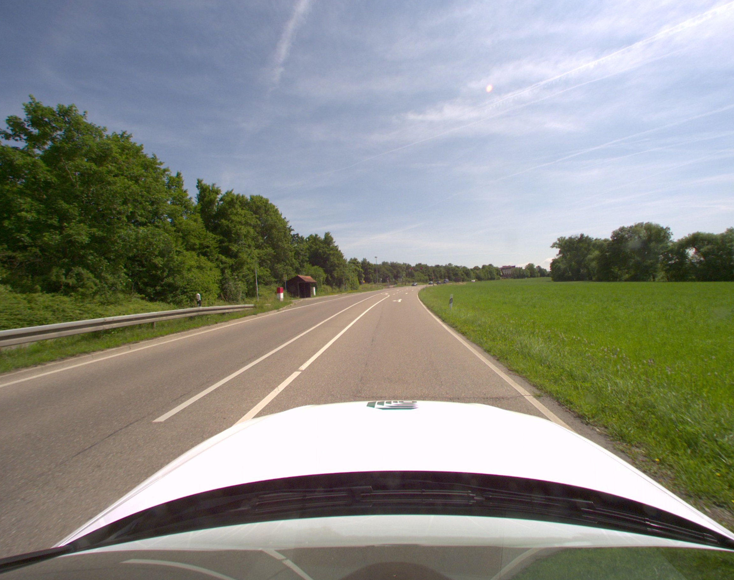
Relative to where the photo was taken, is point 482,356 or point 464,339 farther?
point 464,339

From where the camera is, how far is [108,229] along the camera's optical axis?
1390cm

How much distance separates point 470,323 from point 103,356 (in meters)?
9.68

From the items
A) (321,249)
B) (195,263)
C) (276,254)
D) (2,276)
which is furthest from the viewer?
(321,249)

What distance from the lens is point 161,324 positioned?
10.8m

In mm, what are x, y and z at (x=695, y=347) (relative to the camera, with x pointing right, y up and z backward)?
(6193, -1068, -5405)

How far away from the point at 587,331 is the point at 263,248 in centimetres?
3844

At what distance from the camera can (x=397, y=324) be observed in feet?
37.9

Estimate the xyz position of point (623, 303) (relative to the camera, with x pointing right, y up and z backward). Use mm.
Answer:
(12796, -688, -14489)

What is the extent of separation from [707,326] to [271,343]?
464 inches

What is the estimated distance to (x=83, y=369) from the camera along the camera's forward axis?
6.36 m

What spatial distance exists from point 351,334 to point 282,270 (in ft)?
109

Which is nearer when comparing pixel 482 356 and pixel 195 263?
pixel 482 356

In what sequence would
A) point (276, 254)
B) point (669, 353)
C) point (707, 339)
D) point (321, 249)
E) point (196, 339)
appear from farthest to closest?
point (321, 249), point (276, 254), point (196, 339), point (707, 339), point (669, 353)

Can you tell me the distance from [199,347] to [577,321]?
37.8 ft

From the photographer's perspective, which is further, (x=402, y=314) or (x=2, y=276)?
(x=402, y=314)

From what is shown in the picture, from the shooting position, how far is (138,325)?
990 centimetres

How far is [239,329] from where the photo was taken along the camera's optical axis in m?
11.7

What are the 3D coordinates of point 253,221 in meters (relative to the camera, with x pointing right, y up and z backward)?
(-13.80, 8.25, -38.49)

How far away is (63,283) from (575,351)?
1728 cm

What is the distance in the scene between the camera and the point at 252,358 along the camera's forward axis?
675 cm

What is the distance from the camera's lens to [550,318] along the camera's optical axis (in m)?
10.9

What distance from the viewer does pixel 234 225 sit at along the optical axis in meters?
28.8
